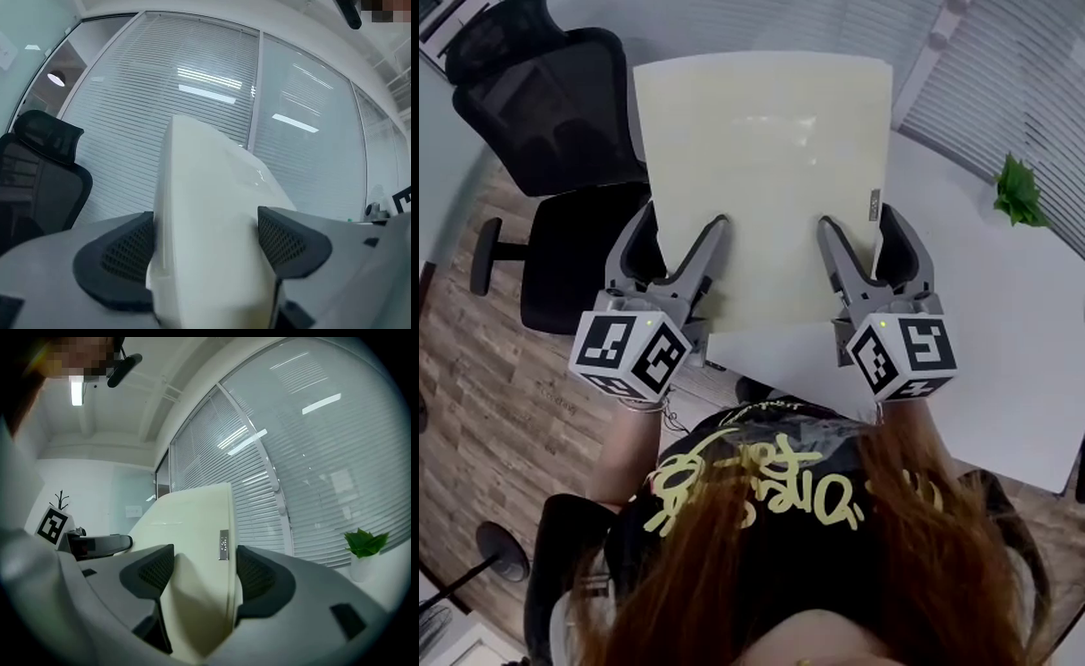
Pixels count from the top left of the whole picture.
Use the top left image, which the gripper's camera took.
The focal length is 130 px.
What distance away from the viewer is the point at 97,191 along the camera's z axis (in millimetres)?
519

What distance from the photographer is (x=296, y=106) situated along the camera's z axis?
2.158 ft

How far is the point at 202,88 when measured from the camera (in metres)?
0.628

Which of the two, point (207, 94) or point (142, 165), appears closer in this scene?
point (142, 165)

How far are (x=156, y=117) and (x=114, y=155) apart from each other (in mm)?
262

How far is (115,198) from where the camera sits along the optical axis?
52.7 centimetres

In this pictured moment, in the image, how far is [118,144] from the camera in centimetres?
55.0

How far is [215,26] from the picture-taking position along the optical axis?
2.322ft

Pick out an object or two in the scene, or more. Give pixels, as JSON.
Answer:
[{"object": "board", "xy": [204, 205]}]

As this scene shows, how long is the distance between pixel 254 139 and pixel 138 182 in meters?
0.557

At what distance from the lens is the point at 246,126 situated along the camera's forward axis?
2.044 feet

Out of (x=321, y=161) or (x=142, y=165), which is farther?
(x=321, y=161)

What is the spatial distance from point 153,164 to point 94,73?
2.303 feet

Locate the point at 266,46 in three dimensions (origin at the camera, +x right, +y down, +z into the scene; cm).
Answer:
(45.0, -84.2, 69.6)

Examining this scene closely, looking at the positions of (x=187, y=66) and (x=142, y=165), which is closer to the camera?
(x=142, y=165)

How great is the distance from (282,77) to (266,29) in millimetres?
504

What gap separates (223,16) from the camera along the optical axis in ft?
2.192

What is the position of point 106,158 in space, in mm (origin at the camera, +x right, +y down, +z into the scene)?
(-452, -13, 538)
